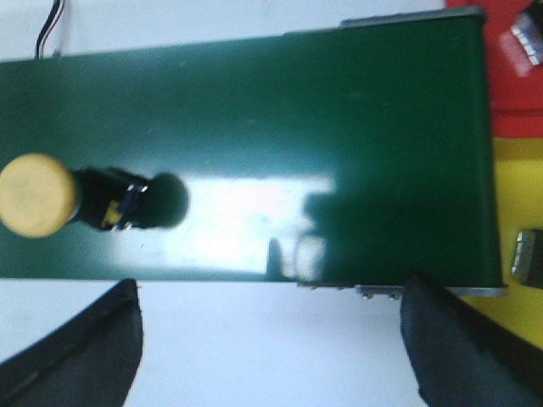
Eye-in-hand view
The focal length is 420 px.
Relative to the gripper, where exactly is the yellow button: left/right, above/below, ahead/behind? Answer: Left by 10.4 centimeters, up by 0.9 centimeters, forward by 7.4 centimeters.
